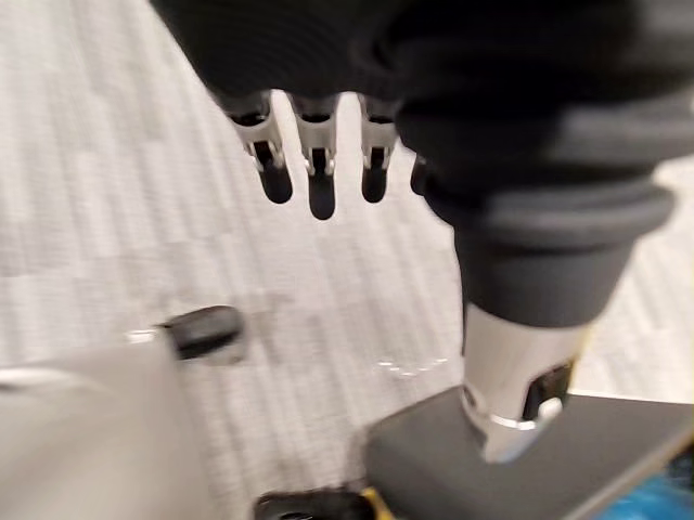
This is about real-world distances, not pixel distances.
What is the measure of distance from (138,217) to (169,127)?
17.7cm

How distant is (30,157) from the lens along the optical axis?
1.682ft

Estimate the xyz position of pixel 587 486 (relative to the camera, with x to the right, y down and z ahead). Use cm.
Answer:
(15.8, 15.3, 22.7)

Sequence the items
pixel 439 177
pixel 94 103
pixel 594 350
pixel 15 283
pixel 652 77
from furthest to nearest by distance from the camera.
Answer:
pixel 594 350 > pixel 94 103 > pixel 15 283 > pixel 439 177 > pixel 652 77

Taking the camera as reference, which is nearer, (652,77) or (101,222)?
(652,77)

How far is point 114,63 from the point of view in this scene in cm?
58.6

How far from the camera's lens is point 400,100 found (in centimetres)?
5.7

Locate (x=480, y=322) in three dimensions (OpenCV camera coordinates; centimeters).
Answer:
(2.8, 1.3, 7.5)

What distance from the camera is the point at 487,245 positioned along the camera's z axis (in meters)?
0.063

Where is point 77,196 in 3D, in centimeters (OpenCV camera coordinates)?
(-44.6, -11.2, 51.9)

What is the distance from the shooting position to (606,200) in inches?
2.01

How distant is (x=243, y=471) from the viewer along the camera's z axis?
49.5cm

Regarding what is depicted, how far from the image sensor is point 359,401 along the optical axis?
1.887 ft

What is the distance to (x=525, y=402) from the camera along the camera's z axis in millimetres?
109

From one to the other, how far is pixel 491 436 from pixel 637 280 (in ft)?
3.387

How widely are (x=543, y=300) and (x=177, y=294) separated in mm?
568

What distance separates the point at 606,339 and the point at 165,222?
1001mm

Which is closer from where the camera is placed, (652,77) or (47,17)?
(652,77)

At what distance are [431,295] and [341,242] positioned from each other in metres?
0.214

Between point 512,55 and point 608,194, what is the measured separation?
26 mm

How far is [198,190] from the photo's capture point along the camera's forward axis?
1.896 ft

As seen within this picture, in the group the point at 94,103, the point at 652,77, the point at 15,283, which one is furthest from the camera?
the point at 94,103

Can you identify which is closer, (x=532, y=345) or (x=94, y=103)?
(x=532, y=345)
